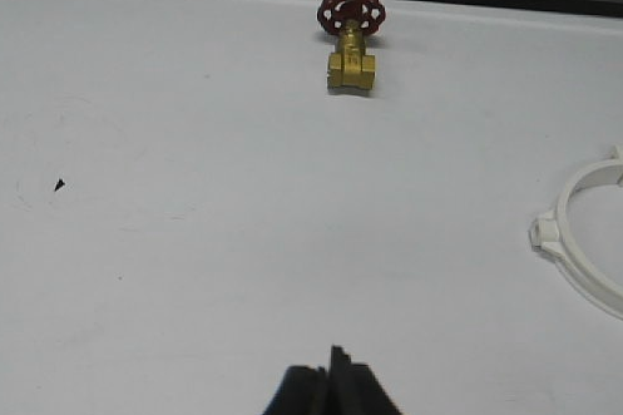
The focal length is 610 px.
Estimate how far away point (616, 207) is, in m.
0.43
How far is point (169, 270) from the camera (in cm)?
36.4
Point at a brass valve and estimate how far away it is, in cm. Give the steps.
Pixel: (351, 67)
Edge pixels: (333, 53), (373, 56)
Size in the image = √((373 − 333)² + (56 − 53)²) = 40 px
Physical size ≈ 3.0 cm
Depth = focal length × physical size / size in the image = 610 × 3.0 / 40 = 45.8 cm
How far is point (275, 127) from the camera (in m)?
0.44
